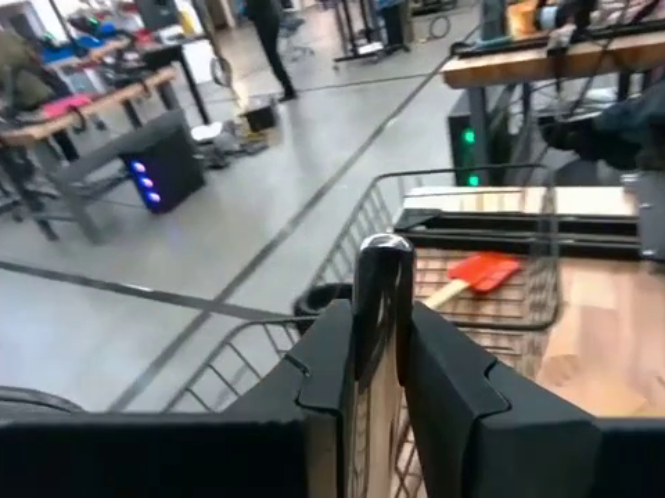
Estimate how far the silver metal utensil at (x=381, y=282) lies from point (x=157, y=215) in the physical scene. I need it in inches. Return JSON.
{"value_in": 133.1}
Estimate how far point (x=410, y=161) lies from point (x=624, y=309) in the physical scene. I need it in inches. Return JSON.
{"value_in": 97.5}
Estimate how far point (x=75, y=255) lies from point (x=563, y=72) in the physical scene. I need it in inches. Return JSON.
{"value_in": 117.4}
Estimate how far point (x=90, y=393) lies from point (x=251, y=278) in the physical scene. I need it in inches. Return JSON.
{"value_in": 33.2}
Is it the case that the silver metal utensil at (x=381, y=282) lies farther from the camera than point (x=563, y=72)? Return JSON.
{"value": false}
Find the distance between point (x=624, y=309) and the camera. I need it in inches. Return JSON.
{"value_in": 18.7}
